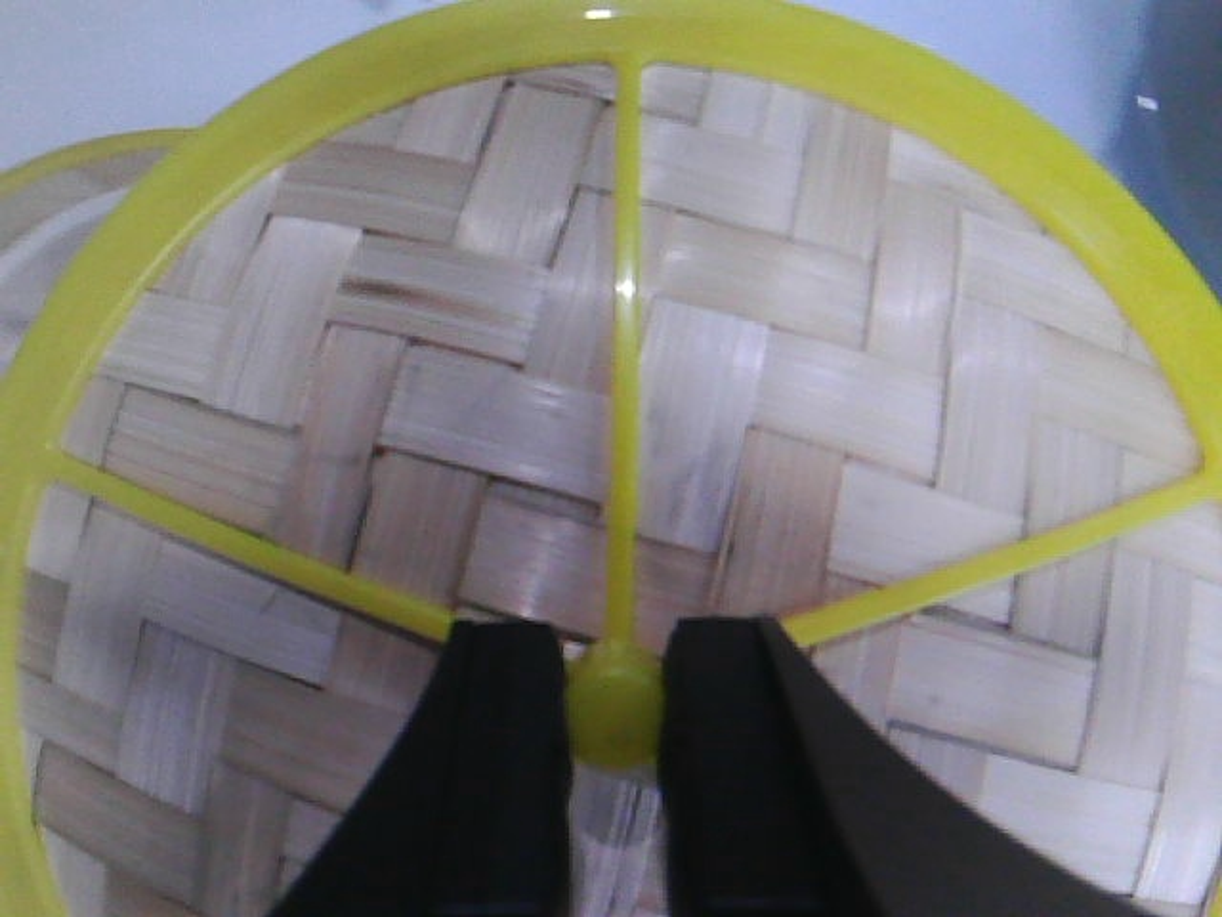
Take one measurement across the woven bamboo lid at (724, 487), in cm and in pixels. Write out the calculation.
True size ≈ 17.0 cm
Endpoints: (46, 489), (1209, 487)
Size in pixels = sqrt((1209 - 46)^2 + (489 - 487)^2) = 1163 px
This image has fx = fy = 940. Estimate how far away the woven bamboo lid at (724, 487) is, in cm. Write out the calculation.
Distance = focal length * true size / size in pixels = 940 * 17.0 / 1163 = 13.7 cm
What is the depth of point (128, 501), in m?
0.14
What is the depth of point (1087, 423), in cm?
13.9
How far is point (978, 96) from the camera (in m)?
0.15
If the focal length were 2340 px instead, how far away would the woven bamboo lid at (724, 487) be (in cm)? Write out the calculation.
Distance = focal length * true size / size in pixels = 2340 * 17.0 / 1163 = 34.2 cm
